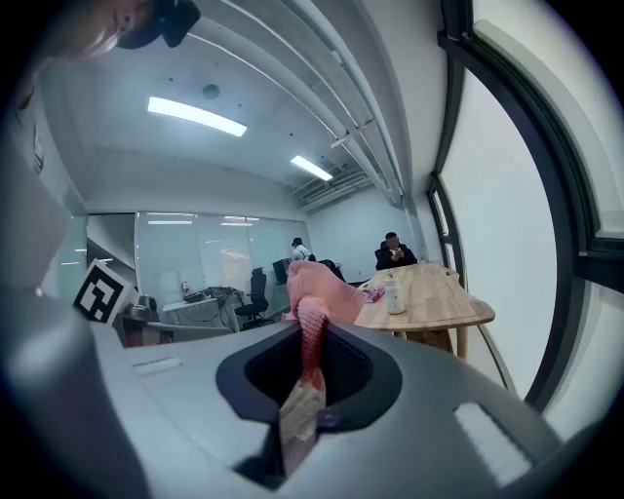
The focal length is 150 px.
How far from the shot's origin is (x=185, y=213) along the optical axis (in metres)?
2.164

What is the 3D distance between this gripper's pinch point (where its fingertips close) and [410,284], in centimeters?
108.1

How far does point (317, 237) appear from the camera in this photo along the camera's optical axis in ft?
16.064

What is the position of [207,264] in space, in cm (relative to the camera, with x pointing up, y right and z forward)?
(-32.1, -195.7, 235.0)

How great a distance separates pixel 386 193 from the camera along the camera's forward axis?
8.526 ft

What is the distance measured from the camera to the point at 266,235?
141.71 inches

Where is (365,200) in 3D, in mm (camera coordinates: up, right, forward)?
(1310, 1438, 3868)

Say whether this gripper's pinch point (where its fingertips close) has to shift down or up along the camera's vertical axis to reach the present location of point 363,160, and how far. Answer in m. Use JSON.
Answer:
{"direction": "up", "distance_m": 1.010}

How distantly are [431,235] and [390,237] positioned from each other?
36.58 inches

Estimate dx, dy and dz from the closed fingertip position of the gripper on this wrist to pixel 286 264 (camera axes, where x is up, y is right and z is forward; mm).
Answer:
(-334, -600, 3099)

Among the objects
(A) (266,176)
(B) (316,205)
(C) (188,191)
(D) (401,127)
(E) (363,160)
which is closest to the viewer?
(D) (401,127)

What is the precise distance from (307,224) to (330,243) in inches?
42.70

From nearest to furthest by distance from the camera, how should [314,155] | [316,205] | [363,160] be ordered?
[363,160], [314,155], [316,205]

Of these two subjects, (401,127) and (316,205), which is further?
(316,205)

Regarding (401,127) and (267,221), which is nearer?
(401,127)

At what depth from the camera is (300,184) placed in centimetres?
418.5

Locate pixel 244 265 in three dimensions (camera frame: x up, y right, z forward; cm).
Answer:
(-39.5, -148.5, 296.2)

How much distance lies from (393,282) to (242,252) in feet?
10.004

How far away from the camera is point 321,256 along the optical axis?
15.910ft

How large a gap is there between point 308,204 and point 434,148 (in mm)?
4024

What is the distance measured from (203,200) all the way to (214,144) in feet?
3.568

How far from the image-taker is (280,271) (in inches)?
126.59

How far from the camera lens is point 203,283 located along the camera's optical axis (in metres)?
2.212

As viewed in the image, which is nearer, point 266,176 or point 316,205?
point 266,176

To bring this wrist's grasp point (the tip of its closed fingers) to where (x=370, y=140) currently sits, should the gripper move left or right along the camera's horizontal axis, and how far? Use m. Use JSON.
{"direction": "right", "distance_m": 0.526}

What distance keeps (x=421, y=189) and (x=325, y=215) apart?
3061 mm

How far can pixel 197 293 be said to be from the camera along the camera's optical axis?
1725 mm
